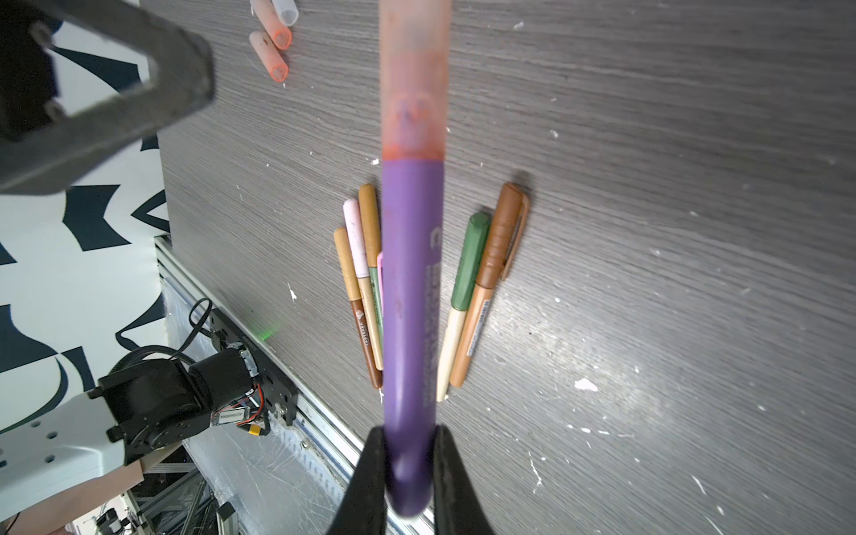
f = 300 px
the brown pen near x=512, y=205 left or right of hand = right
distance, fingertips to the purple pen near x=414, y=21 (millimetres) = 102
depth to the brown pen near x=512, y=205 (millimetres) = 163
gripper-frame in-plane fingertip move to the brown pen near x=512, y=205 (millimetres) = 52 to the right, 44 up
